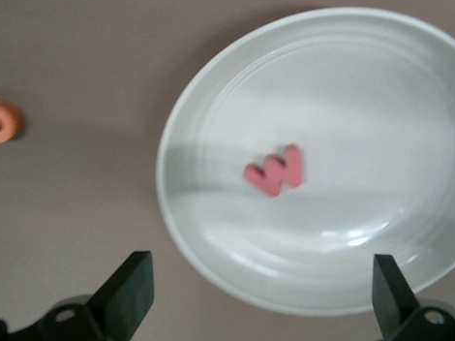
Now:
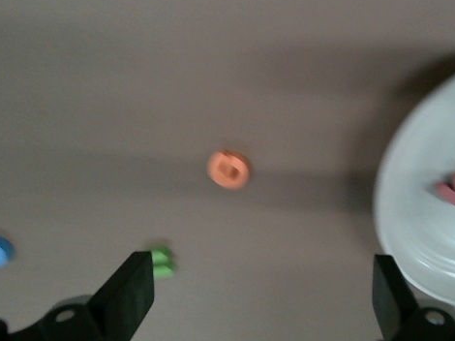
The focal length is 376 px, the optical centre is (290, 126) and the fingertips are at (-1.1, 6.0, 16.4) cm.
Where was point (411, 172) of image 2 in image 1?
[213, 148]
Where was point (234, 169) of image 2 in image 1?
out of view
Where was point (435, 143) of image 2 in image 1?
[241, 116]
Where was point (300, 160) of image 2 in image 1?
[85, 118]
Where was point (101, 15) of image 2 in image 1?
out of view
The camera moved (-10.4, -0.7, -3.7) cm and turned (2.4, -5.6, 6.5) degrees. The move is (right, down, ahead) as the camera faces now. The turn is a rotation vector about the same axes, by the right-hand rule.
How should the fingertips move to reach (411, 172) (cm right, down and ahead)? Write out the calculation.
Match in image 1: (213, 148)
Lens distortion: small
With the camera's turn undone = (213, 148) rotated by (-2.4, 5.6, -6.5) degrees = (254, 170)
Disparity in x = 254 - 411 = -157 px
Pixels from centre = 254 - 290 = -36 px
Depth = (focal length * move right - pixels from centre * move ahead) / disparity = (376 * (-10.4) - (-36) * (-3.7)) / (-157) = (-3910.4 - 133.2) / (-157) = -4043.6 / (-157) = 25.8 cm
Right of the camera = (x - centre x) * depth / focal length = (411 - 290) * 25.8 / 376 = 8.3 cm
Down from the camera = (y - centre y) * depth / focal length = (172 - 126) * 25.8 / 376 = 3.2 cm
Offset = (right, down, depth) - fingertips = (8.3, 3.2, 25.8) - (-1.1, 6.0, 16.4) = (9.4, -2.8, 9.4) cm
If I closed now, would that point be between the fingertips? no
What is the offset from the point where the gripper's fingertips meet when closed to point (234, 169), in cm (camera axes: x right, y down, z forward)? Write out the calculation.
Match in image 1: out of view, so can't triangulate
Depth ~ 26.3 cm
Right of the camera = (x - centre x) * depth / focal length = (234 - 290) * 26.3 / 376 = -3.9 cm
Down from the camera = (y - centre y) * depth / focal length = (169 - 126) * 26.3 / 376 = 3.0 cm
Offset = (right, down, depth) - fingertips = (-3.9, 3.0, 26.3) - (-1.1, 6.0, 16.4) = (-2.8, -3.0, 9.9) cm
If I closed now, would that point be between the fingertips? no
